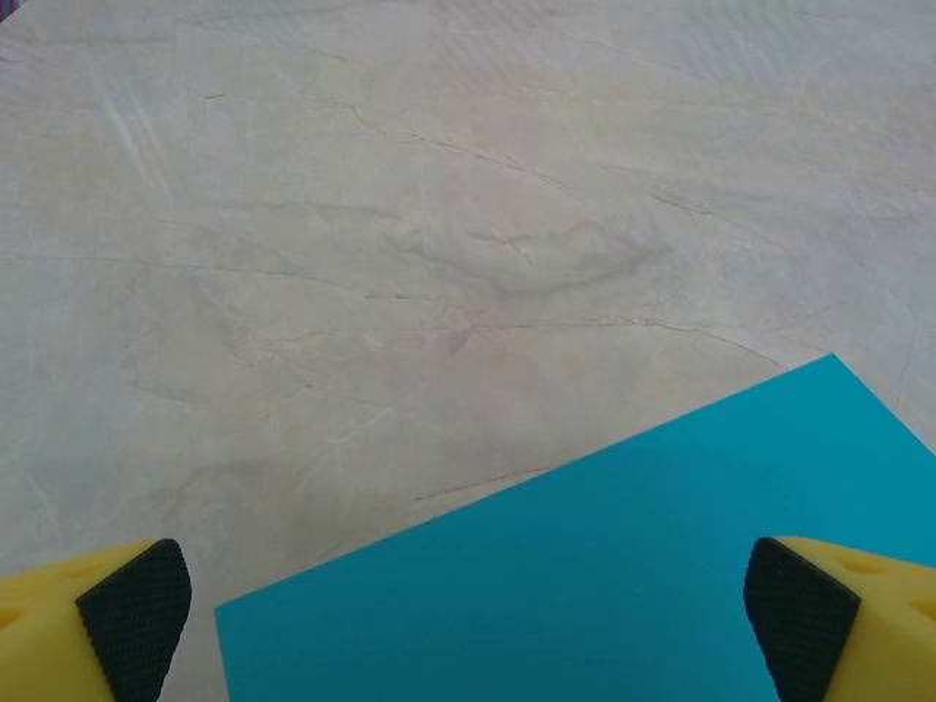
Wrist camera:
Query: Give the pixel coordinates of the sheet.
Result: column 614, row 571
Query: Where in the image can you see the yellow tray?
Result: No yellow tray in this image.
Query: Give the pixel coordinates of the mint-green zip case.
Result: No mint-green zip case visible.
